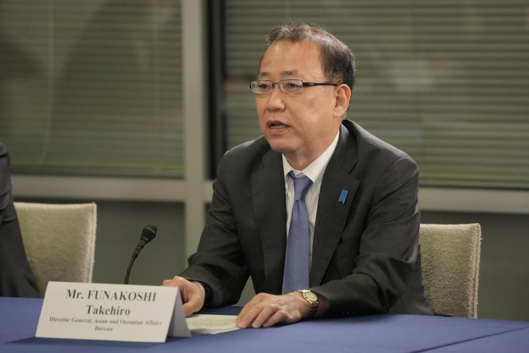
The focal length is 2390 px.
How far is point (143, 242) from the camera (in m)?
5.71
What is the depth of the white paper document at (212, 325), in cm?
547.1
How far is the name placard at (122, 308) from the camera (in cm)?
535.8
